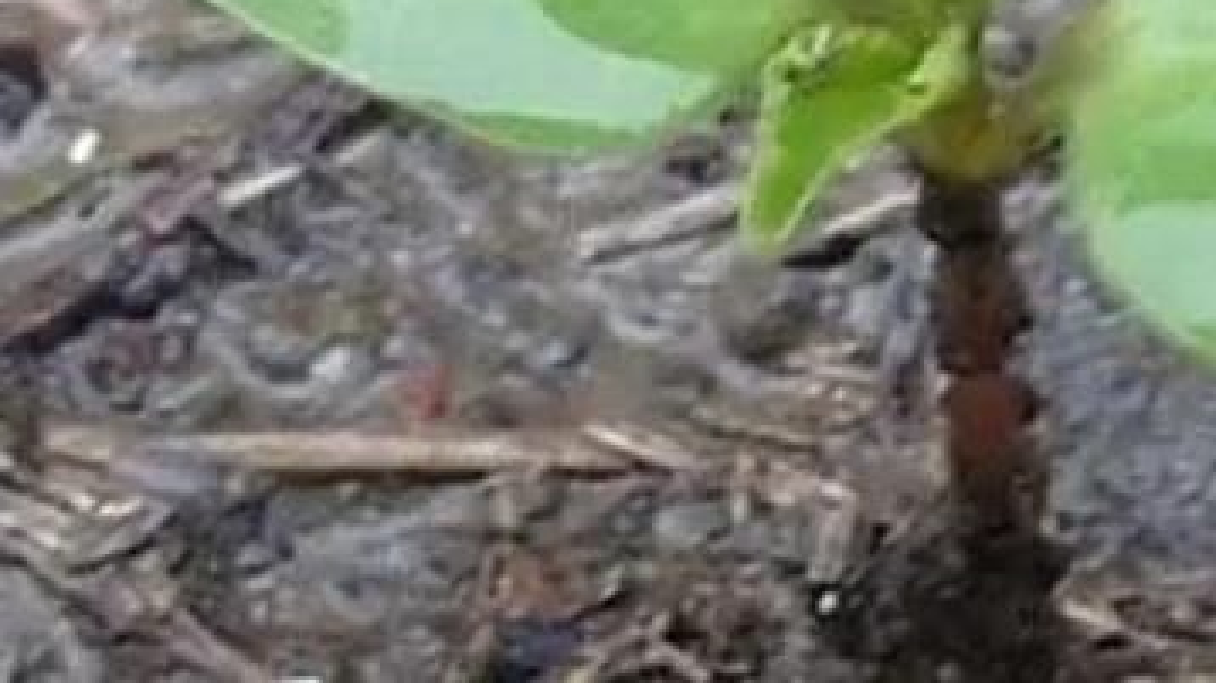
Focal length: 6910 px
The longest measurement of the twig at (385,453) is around 15 mm.
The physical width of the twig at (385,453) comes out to 1 mm.
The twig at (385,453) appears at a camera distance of 162 mm.
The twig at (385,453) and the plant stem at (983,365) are 19 mm apart.
